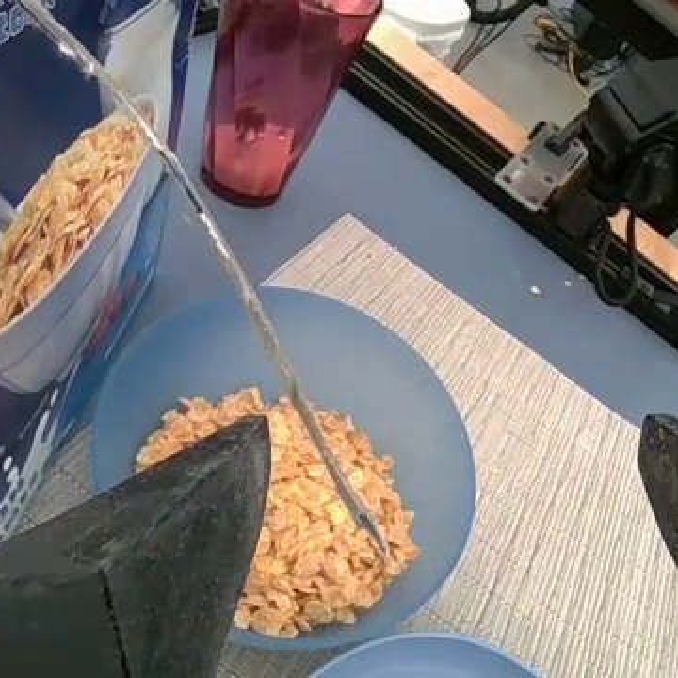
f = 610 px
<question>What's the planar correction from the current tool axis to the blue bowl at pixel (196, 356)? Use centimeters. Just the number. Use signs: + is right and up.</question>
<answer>-11.6, -5.6</answer>
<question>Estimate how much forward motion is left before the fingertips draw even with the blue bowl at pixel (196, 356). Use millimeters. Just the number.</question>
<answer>191</answer>
